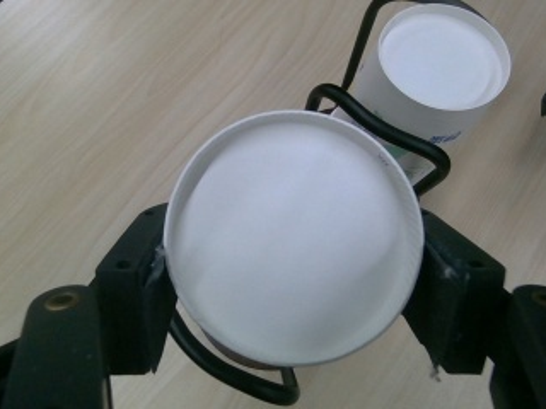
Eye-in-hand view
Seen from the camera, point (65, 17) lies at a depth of three hundred twenty-one millimetres.
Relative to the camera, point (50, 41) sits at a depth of three hundred twelve millimetres.
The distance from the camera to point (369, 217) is eighty-three millimetres.
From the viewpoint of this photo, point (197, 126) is two hundred ninety-four millimetres away.
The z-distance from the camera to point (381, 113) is one hundred sixty-two millimetres.
